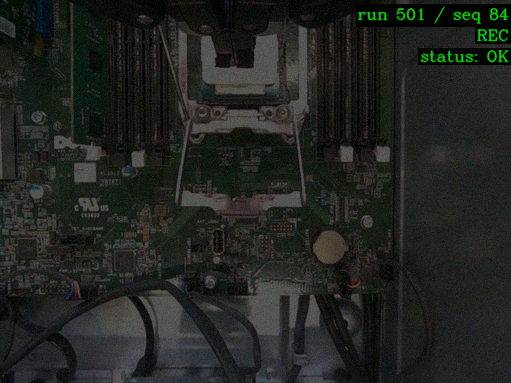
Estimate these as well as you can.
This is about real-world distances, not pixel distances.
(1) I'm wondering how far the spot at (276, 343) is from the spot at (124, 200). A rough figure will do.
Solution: around 132 mm
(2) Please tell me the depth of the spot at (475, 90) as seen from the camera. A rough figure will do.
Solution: around 138 mm
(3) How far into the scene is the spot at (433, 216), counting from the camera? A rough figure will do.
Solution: around 171 mm
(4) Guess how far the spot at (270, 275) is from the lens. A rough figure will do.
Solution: around 212 mm
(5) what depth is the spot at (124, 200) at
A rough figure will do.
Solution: around 208 mm
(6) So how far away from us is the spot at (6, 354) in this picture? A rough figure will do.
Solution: around 199 mm
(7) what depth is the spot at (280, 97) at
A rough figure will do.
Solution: around 202 mm
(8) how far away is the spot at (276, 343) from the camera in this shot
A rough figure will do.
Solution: around 228 mm
